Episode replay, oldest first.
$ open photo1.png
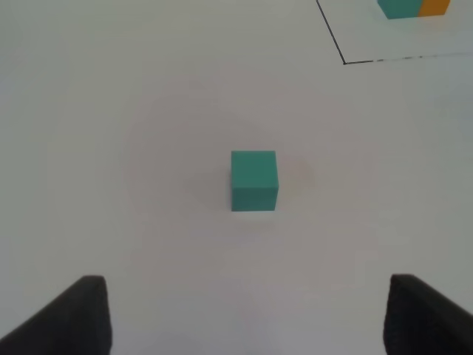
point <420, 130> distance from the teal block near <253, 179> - 19.7 cm
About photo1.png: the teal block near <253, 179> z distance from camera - 35.9 cm
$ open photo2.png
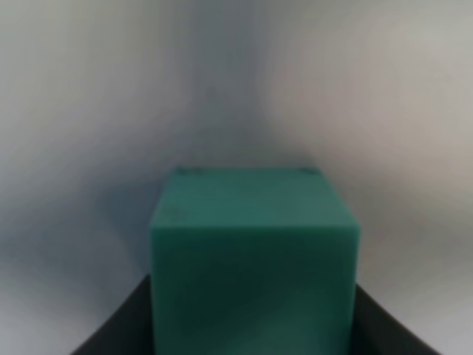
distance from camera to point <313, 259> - 8.9 cm
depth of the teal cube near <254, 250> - 8.7 cm
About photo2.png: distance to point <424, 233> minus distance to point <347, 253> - 3.3 cm
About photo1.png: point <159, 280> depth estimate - 35.0 cm
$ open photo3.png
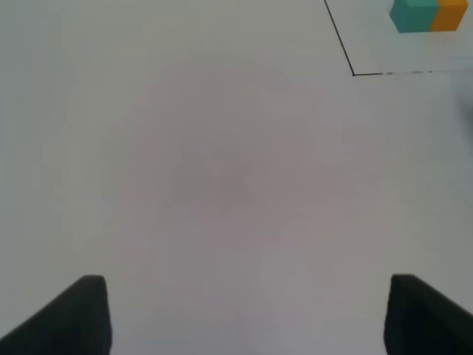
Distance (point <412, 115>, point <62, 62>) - 38.4 cm
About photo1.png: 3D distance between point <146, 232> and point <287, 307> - 13.1 cm
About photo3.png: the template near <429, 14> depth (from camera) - 53.9 cm
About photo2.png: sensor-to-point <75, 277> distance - 12.6 cm
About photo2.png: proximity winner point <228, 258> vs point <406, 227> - point <228, 258>
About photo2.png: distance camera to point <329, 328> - 9.4 cm
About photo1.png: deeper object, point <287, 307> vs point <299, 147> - point <299, 147>
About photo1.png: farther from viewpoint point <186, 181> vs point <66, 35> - point <66, 35>
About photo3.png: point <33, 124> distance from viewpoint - 44.3 cm
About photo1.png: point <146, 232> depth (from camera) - 37.6 cm
